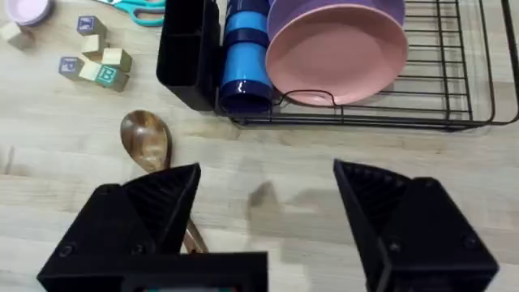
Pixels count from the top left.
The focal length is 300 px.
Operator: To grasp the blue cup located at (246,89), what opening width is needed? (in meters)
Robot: 0.059 m
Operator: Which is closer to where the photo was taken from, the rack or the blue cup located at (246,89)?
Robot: the blue cup
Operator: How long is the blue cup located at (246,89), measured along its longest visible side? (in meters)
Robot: 0.117 m
